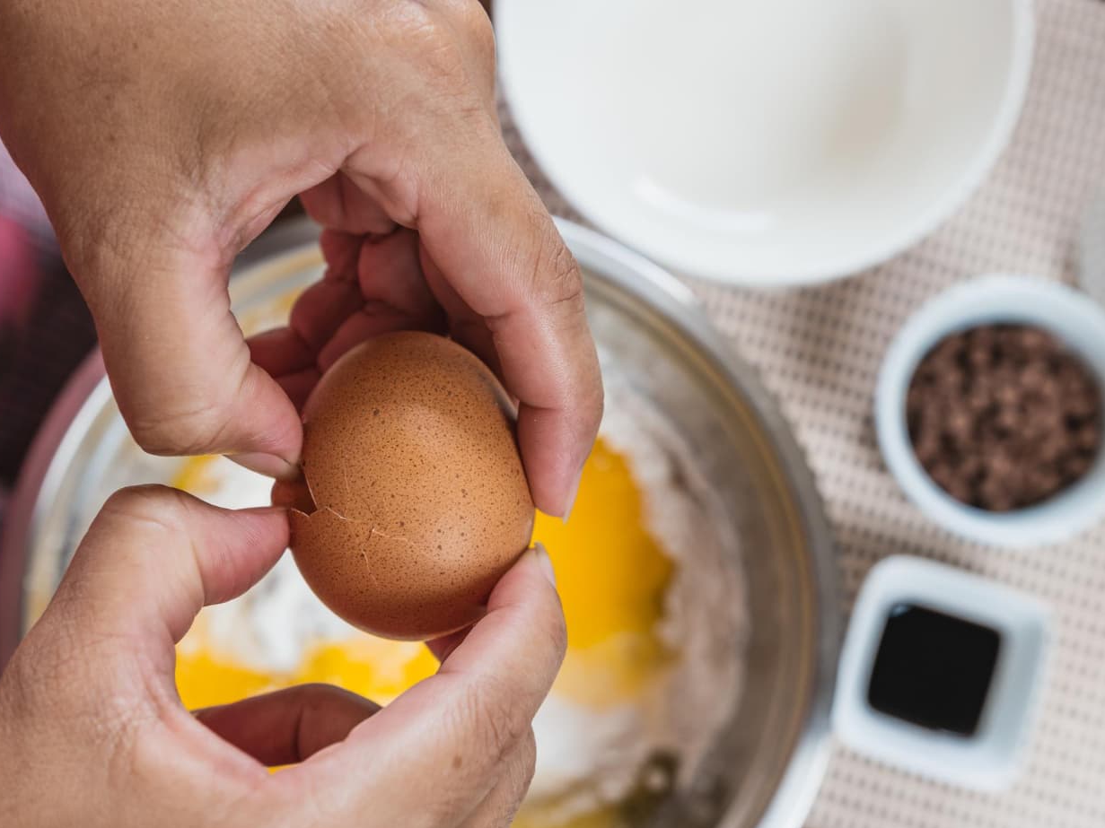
Q: Which sits in front relative to the camera, the small white bowl near (x=1072, y=334) or the brown egg?
A: The brown egg
Q: What's the camera depth reading for the bowl of chocolate sprinkles near (x=1012, y=411)?
A: 12.3 inches
Q: Is the breadth of the brown egg smaller than 4 inches?
A: Yes
